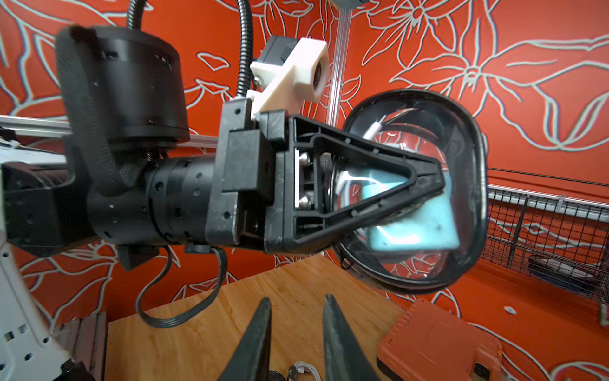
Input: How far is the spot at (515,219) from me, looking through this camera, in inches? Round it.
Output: 19
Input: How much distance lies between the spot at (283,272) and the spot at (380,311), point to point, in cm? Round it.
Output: 34
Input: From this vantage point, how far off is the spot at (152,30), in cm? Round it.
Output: 48
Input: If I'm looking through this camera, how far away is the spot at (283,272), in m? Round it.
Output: 0.79
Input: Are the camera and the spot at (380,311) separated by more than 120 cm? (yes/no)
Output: No
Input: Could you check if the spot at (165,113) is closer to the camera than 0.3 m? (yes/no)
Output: Yes
